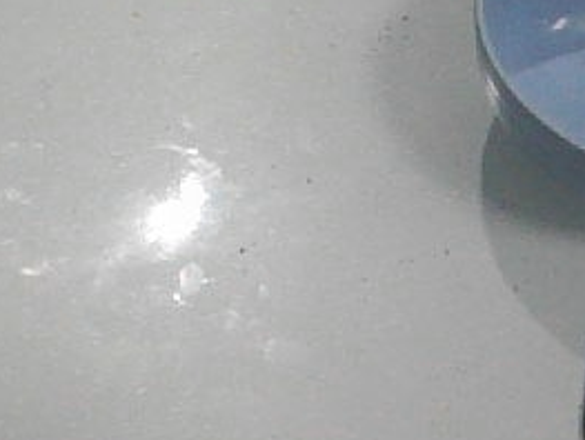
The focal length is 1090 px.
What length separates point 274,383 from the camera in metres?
0.36

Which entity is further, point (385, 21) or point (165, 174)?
point (385, 21)

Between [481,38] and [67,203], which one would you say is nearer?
[481,38]

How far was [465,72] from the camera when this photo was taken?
42.7 cm

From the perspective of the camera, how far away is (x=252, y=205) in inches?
15.37

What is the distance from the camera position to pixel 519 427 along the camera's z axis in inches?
13.85

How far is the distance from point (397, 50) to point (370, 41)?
11 millimetres

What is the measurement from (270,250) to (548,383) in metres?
0.10

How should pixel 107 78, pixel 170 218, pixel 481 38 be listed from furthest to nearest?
1. pixel 107 78
2. pixel 170 218
3. pixel 481 38

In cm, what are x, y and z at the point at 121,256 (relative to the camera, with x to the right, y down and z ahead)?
(-5.9, 1.2, 37.8)

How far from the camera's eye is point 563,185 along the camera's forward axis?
401 millimetres

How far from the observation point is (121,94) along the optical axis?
414 mm

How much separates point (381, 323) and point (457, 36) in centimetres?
13.3

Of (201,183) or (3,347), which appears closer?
(3,347)

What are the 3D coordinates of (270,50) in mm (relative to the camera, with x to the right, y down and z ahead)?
(-9, -68, 429)

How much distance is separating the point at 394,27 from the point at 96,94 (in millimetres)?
123

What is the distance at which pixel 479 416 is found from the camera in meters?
0.35

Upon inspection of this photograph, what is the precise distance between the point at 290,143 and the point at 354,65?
4.6 centimetres

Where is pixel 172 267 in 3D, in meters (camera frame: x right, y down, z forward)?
(-0.041, 0.016, 0.376)

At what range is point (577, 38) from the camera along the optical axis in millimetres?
427

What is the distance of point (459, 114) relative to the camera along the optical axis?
416 mm

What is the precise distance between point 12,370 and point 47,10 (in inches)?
6.14

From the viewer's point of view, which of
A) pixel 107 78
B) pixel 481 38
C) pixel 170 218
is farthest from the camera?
pixel 107 78
